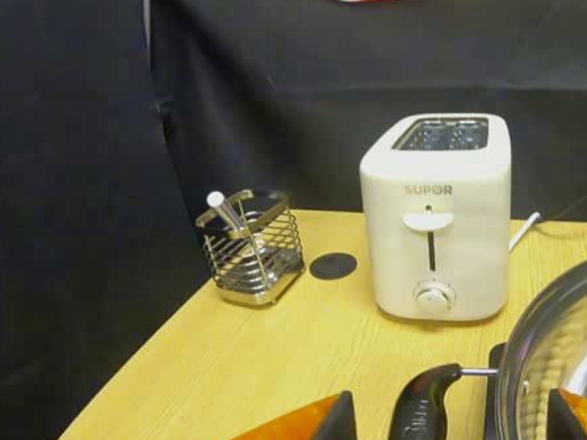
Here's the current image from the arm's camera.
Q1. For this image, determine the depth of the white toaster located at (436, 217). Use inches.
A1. approximately 10.9 inches

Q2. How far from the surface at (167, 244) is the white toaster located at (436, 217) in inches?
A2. approximately 20.5 inches

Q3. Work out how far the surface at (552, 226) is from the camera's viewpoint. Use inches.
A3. approximately 18.0 inches

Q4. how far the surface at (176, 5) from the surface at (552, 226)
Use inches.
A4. approximately 27.7 inches

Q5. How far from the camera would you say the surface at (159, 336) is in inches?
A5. approximately 15.1 inches

